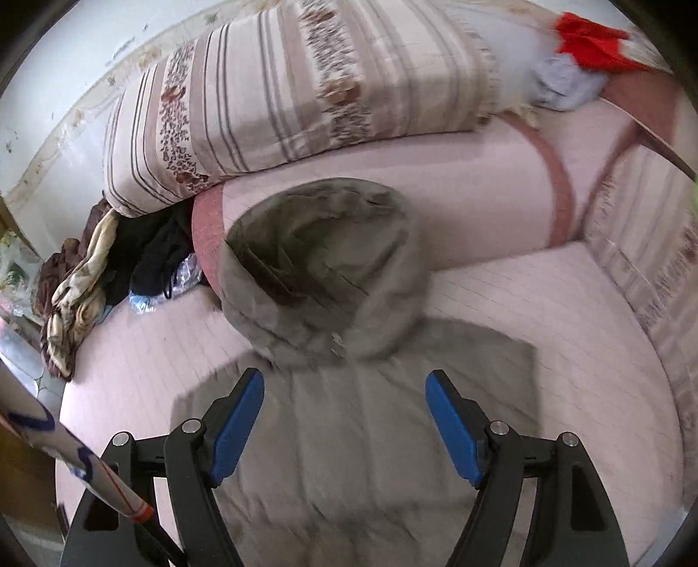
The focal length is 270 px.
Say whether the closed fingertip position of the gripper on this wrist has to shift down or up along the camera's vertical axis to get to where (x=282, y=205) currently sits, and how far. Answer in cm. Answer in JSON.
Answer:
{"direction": "up", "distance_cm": 15.4}

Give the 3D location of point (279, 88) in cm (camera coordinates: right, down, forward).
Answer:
(-9.8, -31.6, 30.0)

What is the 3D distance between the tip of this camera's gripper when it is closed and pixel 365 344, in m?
0.236

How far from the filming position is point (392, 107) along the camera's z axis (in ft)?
1.084

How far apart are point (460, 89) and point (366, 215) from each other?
26.9 centimetres

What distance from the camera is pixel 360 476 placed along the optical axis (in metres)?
0.232

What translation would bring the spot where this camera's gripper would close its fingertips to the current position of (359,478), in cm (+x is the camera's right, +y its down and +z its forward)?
(1.3, 14.7, 10.2)

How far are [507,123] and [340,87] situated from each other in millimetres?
418

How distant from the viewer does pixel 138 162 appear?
1.051 ft

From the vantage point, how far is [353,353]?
1.177 feet

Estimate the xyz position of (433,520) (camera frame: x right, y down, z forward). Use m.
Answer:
(0.099, 0.246, 0.210)

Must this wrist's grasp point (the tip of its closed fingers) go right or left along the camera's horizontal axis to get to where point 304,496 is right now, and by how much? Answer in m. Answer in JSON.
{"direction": "left", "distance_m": 0.044}

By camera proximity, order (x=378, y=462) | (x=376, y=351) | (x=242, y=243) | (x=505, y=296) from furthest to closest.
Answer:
1. (x=505, y=296)
2. (x=376, y=351)
3. (x=242, y=243)
4. (x=378, y=462)

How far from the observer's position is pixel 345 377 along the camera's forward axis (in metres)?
0.320

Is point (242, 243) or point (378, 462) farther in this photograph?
point (242, 243)

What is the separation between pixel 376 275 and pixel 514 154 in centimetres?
38.3

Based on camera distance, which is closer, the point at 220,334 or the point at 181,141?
the point at 181,141

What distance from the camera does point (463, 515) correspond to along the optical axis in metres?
0.206

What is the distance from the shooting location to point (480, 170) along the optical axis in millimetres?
394

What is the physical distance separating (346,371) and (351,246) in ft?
0.577

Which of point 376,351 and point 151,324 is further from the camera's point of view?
point 151,324

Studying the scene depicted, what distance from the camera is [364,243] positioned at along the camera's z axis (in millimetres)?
380

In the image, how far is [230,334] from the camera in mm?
447

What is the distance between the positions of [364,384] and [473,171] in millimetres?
394

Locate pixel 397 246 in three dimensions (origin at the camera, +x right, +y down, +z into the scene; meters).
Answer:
(0.073, -0.074, 0.364)

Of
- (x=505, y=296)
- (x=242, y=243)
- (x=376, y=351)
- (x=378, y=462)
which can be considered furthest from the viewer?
(x=505, y=296)

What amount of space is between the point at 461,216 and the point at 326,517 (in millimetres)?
482
